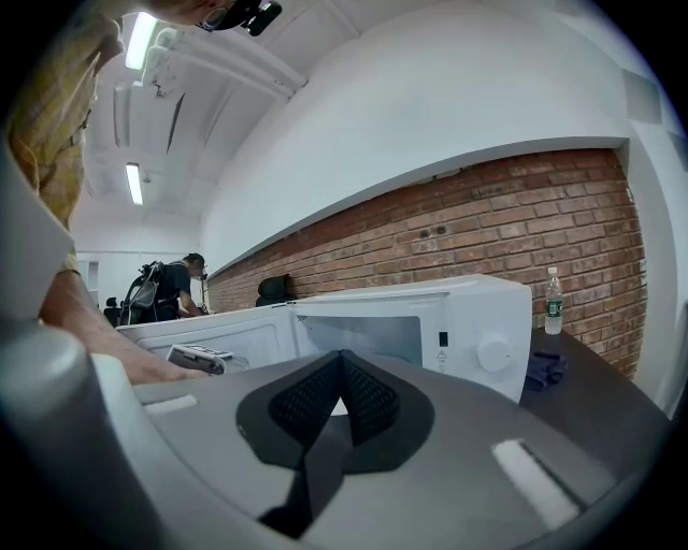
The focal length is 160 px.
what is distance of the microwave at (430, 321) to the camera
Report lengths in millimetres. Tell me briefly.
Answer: Looks like 209 mm.
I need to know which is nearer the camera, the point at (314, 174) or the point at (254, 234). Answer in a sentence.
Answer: The point at (314, 174) is closer.
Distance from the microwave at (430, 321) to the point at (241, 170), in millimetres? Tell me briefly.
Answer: approx 2320 mm
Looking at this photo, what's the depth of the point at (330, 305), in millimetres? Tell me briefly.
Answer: Looks like 312 mm.
